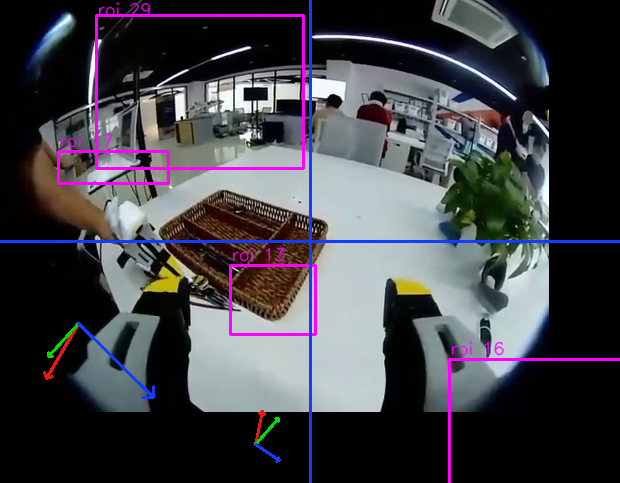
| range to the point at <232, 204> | 0.55 m |
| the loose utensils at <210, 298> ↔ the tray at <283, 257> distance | 0.18 m |
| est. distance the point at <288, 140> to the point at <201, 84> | 4.37 m |
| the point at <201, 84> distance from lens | 5.24 m |
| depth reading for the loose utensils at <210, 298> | 0.29 m |
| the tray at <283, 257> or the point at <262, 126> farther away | The point at <262, 126> |
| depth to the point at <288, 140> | 4.41 m |
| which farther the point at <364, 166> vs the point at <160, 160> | The point at <160, 160> |
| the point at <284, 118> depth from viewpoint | 4.21 m |
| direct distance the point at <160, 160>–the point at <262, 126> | 2.73 m |
